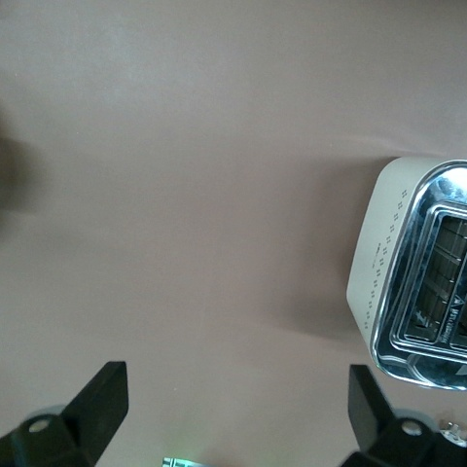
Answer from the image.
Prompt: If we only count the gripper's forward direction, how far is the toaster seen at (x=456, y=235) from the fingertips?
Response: About 23.6 cm.

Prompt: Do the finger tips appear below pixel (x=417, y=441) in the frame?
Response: No.

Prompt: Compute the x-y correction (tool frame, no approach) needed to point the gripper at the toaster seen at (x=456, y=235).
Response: 21.5 cm to the right, 3.2 cm up.

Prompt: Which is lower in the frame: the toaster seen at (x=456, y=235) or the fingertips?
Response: The fingertips.

